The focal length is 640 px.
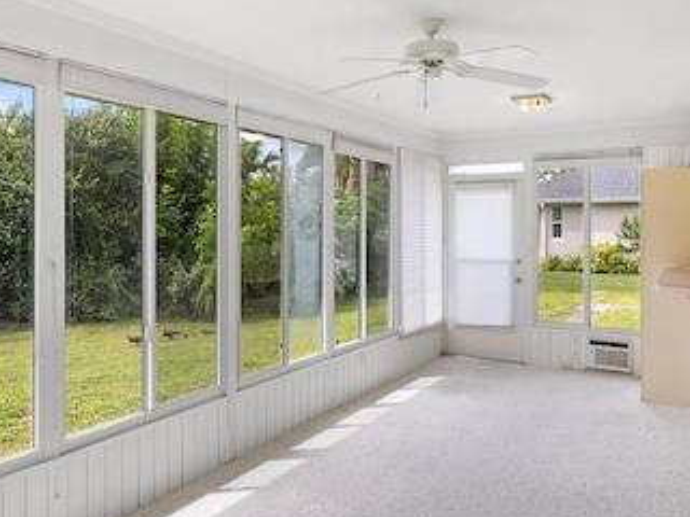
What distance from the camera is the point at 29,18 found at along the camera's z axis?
2.78m

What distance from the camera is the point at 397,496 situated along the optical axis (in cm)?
348

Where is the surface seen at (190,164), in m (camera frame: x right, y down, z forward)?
(-0.91, -0.56, 3.77)

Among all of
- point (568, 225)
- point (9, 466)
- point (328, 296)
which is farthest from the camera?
point (568, 225)

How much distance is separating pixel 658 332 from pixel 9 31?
5069 mm

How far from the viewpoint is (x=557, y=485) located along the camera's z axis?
3603 millimetres

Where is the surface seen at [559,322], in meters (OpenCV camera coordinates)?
(2.21, 0.65, 6.62)

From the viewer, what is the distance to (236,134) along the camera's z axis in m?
4.05

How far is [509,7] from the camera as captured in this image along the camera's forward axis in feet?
9.66

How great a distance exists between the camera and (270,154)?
449 centimetres

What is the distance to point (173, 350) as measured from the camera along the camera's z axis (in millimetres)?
3717

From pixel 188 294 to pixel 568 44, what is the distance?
261cm

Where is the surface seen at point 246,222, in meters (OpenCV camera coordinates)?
(-0.65, -0.24, 4.27)

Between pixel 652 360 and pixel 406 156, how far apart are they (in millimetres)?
2884

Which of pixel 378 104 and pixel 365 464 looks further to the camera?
pixel 378 104

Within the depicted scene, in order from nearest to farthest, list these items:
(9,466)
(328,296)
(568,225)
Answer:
(9,466)
(328,296)
(568,225)

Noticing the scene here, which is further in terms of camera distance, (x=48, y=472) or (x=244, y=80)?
(x=244, y=80)

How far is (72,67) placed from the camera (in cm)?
298

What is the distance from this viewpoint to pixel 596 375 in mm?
6224

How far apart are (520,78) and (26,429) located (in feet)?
9.14

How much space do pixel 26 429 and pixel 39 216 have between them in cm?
96

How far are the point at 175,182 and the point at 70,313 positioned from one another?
97 centimetres
